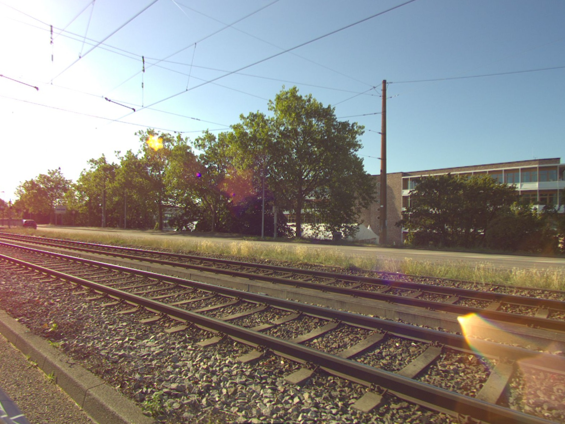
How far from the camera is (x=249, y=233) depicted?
1521 inches

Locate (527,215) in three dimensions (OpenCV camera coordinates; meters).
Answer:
(14.81, 0.21, 22.06)

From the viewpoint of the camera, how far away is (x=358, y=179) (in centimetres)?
3505

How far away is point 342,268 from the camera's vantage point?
996cm

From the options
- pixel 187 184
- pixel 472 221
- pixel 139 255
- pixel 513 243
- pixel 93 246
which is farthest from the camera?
pixel 187 184

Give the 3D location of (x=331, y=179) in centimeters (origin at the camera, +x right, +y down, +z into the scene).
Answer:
(426, -277, 3122)

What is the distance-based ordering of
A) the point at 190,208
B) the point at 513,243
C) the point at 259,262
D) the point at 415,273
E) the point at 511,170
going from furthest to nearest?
the point at 511,170, the point at 190,208, the point at 513,243, the point at 259,262, the point at 415,273

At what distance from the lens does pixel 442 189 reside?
33.1 meters

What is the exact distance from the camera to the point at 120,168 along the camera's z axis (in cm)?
5660

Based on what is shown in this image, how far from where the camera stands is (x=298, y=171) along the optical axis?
1201 inches

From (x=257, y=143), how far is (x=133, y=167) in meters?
24.8

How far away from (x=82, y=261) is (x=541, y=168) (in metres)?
78.3

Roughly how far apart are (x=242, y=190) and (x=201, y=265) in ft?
80.7

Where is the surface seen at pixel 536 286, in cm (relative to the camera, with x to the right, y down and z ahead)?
(512, 146, 734)

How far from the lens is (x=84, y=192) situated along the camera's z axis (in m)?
56.5

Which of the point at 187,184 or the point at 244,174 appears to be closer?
the point at 244,174

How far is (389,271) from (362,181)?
81.5ft

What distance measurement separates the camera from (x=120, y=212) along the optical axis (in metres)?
56.0

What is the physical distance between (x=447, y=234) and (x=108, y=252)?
2759cm

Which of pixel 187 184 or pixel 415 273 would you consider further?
pixel 187 184

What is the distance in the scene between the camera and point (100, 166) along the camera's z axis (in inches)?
2214

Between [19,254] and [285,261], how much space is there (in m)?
11.7

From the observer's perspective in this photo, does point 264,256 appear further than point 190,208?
No
